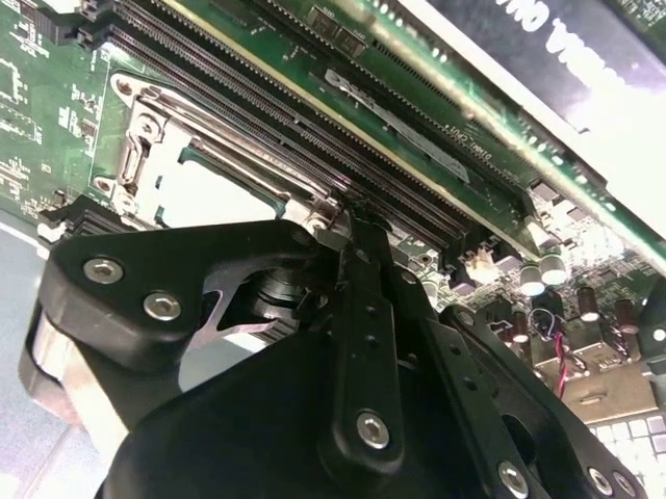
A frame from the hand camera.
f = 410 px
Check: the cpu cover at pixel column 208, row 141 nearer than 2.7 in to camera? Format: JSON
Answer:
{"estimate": false}
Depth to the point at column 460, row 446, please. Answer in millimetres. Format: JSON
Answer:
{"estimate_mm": 68}
